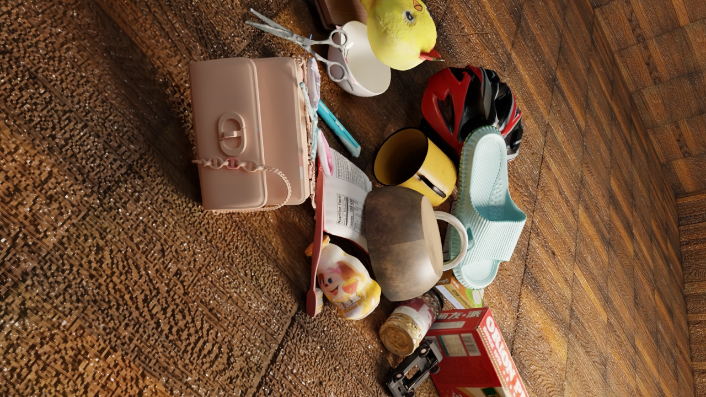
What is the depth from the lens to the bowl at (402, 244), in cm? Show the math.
Edges: (392, 186), (415, 297)
True span across the view ~ 15.8 cm
Apparent span = sqrt((415 - 392)**2 + (297 - 186)**2) = 113 px
Focal length ~ 510 px
Depth = focal length * true span / apparent span = 510 * 15.8 / 113 = 71.3 cm
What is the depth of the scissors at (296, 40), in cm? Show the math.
Edges: (249, 11), (356, 81)
True span across the view ~ 17.1 cm
Apparent span = sqrt((356 - 249)**2 + (81 - 11)**2) = 128 px
Depth = focal length * true span / apparent span = 510 * 17.1 / 128 = 68.1 cm
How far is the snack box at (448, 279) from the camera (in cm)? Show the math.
Edges: (451, 205), (482, 306)
True span across the view ~ 19.0 cm
Apparent span = sqrt((482 - 451)**2 + (306 - 205)**2) = 106 px
Depth = focal length * true span / apparent span = 510 * 19.0 / 106 = 91.4 cm
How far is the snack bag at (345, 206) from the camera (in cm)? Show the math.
Edges: (332, 148), (366, 251)
True span across the view ~ 14.6 cm
Apparent span = sqrt((366 - 332)**2 + (251 - 148)**2) = 108 px
Depth = focal length * true span / apparent span = 510 * 14.6 / 108 = 68.9 cm
